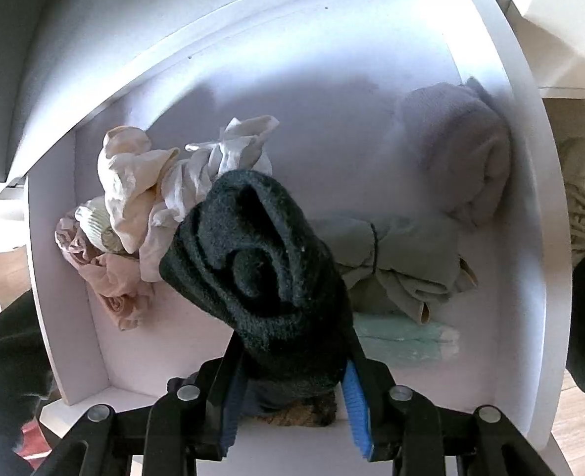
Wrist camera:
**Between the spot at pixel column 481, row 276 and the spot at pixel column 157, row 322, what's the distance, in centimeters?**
My estimate is 27.0 cm.

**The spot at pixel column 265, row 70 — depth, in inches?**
It's about 8.2 in away.

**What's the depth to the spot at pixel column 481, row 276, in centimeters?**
Maybe 17.0 cm.

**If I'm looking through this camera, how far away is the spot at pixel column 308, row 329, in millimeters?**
It's about 91 mm away.

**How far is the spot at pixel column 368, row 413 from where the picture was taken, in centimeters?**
About 6.8 cm from the camera.

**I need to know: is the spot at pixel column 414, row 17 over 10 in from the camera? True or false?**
false

